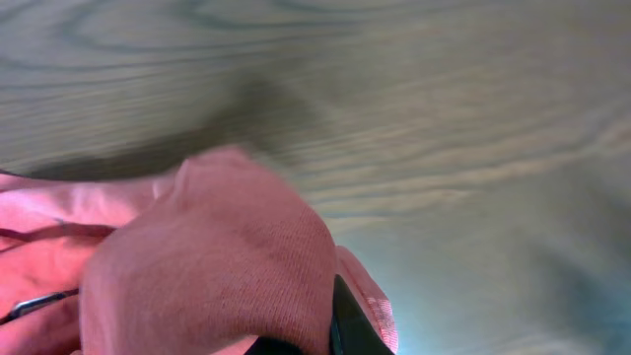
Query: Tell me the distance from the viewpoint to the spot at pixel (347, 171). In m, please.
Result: 0.318 m
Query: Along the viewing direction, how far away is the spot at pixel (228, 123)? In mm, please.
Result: 311 mm
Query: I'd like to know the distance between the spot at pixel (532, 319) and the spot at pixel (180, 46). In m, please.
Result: 0.448 m
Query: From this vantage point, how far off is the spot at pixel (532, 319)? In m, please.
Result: 0.325 m
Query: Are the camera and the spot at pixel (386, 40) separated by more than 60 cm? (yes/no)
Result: no
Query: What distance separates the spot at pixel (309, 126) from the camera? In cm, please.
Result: 31.8 cm
